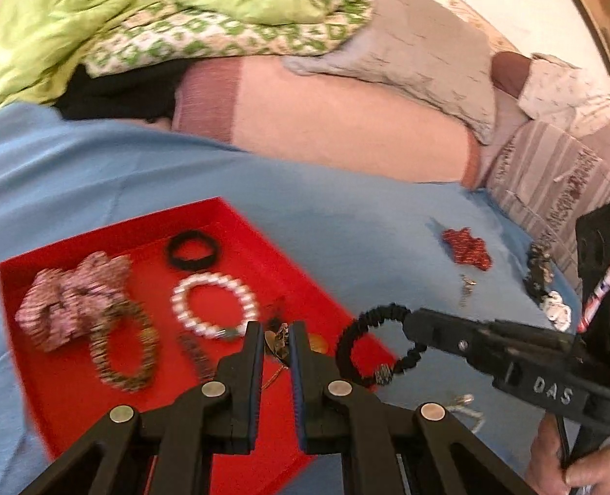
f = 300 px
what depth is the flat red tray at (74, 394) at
roughly 13.6 cm
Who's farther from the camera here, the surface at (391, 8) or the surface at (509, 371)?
the surface at (391, 8)
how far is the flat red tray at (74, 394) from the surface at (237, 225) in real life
roughly 21.9 cm
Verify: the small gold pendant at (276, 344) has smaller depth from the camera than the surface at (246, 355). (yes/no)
no
